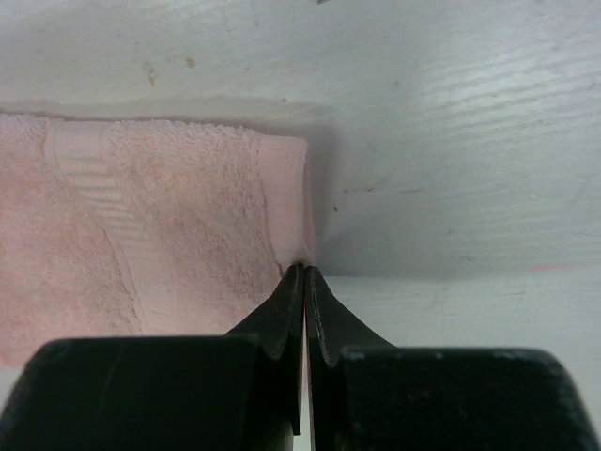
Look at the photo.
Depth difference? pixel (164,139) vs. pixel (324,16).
It's 2.1 cm farther away.
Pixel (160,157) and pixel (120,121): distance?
Best guess: 2.0 cm.
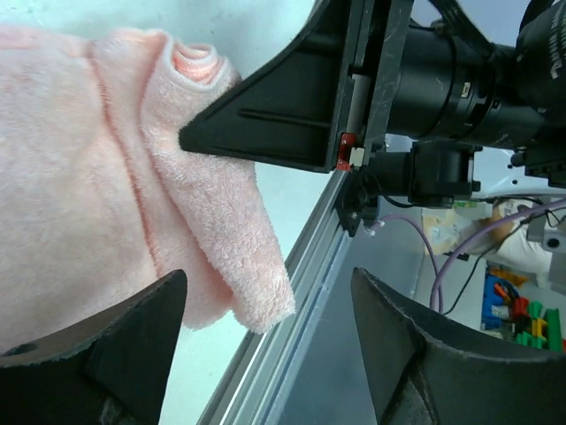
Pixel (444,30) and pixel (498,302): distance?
Best guess: 312.4 cm.
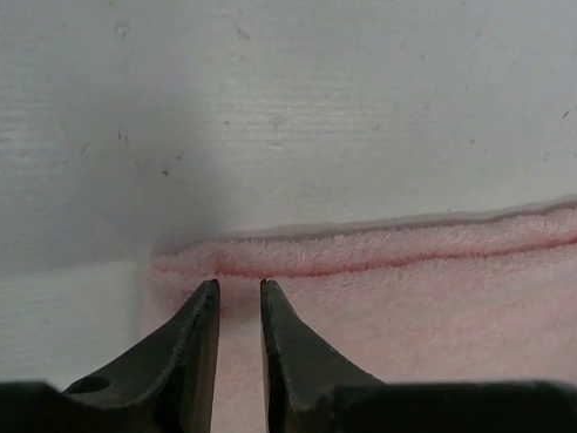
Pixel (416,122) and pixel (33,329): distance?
Best guess: 15.5 cm.
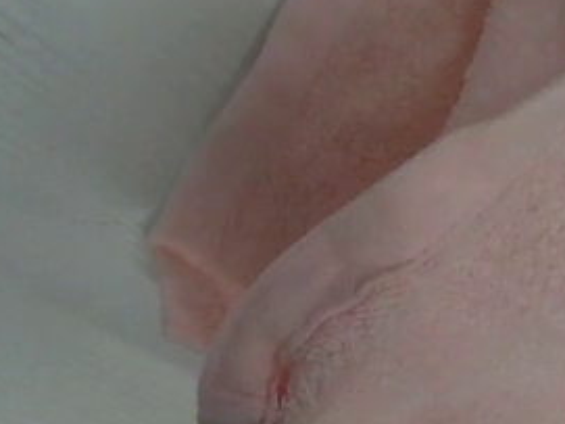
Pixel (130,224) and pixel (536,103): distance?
Best guess: 10.3 cm.
